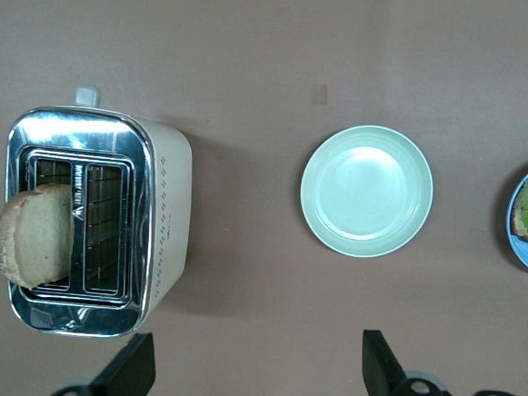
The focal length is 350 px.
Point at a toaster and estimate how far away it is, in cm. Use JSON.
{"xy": [125, 163], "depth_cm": 35.8}
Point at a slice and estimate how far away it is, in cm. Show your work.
Location: (34, 225)
Edge pixels: (35, 190), (35, 286)
Size in the image = 286 - 190 = 96 px
True size ~ 9.7 cm
Depth = focal length * true size / size in the image = 350 * 9.7 / 96 = 35.4 cm
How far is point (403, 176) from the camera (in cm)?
53.6
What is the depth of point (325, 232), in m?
0.541
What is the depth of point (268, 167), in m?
0.542
